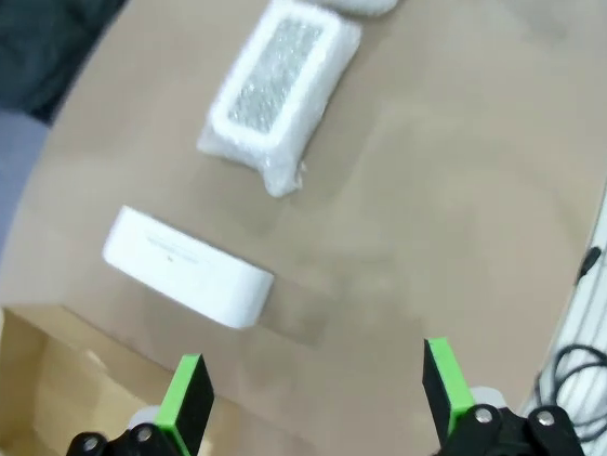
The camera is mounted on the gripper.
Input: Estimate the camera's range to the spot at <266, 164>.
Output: approx. 31.3 centimetres
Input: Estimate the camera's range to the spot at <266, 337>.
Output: approx. 34.2 centimetres
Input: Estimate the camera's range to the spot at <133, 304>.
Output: approx. 36.4 centimetres
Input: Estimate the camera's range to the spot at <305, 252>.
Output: approx. 34.7 centimetres
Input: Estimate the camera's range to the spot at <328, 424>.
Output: approx. 32.4 centimetres
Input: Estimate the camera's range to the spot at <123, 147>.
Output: approx. 38.7 centimetres
